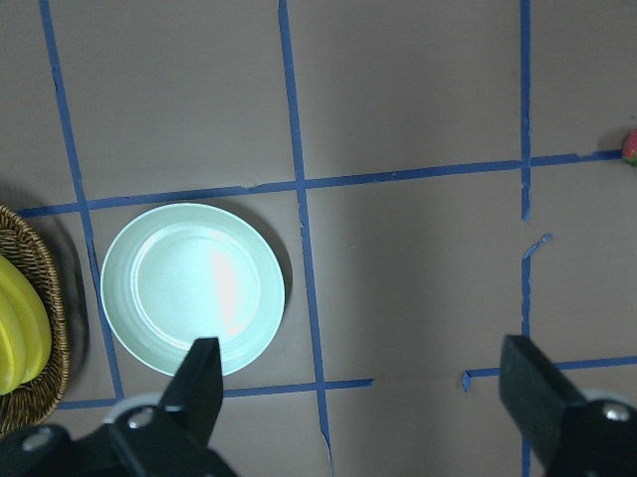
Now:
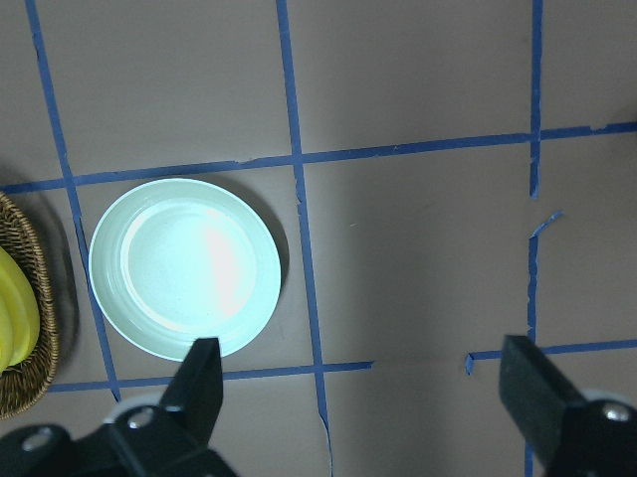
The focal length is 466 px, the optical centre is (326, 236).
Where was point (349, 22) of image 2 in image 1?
[350, 57]
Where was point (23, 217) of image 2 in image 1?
[39, 239]
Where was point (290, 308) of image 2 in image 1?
[293, 327]
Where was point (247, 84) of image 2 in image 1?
[253, 115]
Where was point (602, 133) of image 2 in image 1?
[588, 160]
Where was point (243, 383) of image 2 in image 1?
[247, 400]
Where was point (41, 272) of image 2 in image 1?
[54, 292]
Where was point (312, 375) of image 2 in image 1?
[314, 392]
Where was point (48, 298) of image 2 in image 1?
[60, 317]
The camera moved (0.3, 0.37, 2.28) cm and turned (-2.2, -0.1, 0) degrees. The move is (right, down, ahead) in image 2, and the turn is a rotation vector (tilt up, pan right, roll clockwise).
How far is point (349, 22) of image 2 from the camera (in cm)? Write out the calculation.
In image 1: (350, 57)
Lens distortion: small
With the camera's turn undone = (350, 57) rotated by (2.2, 0.1, 0) degrees = (351, 36)
Disparity in y = 36 − 22 = 14 px
Pixels from centre = 36 − 236 = -200 px
Depth = (focal length × move down − pixels from centre × move ahead) / disparity = (466 × 0.37 − (-200) × 2.28) / 14 = (172.42 − (-456)) / 14 = 628.42 / 14 = 44.9 cm
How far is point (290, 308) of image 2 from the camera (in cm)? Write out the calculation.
In image 1: (293, 327)
Lens distortion: small
With the camera's turn undone = (293, 327) rotated by (2.2, 0.1, 0) degrees = (294, 309)
Disparity in x = 294 − 290 = 4 px, too small to triangulate
Depth ≈ 51.0 cm
